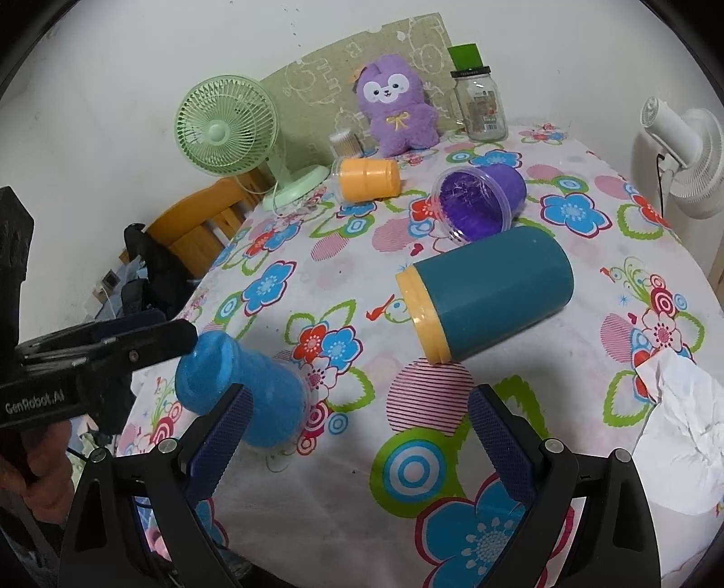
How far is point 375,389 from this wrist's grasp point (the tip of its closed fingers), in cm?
6.1

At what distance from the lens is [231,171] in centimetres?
46.6

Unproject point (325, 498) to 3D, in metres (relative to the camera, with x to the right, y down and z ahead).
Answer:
(-0.022, 0.119, 0.145)

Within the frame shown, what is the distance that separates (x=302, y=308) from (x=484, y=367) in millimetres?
185

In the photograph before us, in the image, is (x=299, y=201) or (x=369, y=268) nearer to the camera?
(x=369, y=268)

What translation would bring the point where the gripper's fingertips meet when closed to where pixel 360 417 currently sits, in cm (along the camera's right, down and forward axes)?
(-0.1, 3.6, 4.8)

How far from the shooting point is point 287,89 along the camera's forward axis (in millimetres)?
478

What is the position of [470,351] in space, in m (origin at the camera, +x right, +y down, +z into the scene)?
(0.065, 0.025, 0.155)

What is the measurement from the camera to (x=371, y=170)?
332mm

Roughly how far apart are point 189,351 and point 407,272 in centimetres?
13.3

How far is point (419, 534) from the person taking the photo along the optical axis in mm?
111

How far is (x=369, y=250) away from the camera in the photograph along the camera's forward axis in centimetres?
29.9

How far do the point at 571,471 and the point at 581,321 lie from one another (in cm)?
14.0

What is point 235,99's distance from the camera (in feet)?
1.13

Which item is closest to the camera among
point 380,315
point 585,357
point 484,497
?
point 484,497

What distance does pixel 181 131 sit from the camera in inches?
14.79

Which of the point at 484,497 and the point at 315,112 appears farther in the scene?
the point at 315,112

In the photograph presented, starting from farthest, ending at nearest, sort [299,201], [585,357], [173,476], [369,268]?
[299,201]
[369,268]
[585,357]
[173,476]

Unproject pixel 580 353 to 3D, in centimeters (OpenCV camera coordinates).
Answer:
(14.1, 2.9, 13.6)

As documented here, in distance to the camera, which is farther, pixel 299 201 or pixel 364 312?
pixel 299 201

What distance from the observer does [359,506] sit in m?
0.14

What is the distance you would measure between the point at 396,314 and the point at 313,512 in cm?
16.1

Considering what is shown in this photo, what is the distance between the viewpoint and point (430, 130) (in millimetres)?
435

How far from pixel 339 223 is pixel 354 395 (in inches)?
10.04

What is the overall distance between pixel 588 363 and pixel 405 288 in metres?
0.13

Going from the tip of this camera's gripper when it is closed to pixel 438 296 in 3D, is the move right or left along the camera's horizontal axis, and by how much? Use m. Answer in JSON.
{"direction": "right", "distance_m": 0.041}

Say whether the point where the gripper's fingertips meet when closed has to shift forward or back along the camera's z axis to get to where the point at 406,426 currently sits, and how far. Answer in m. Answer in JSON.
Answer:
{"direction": "forward", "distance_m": 0.031}
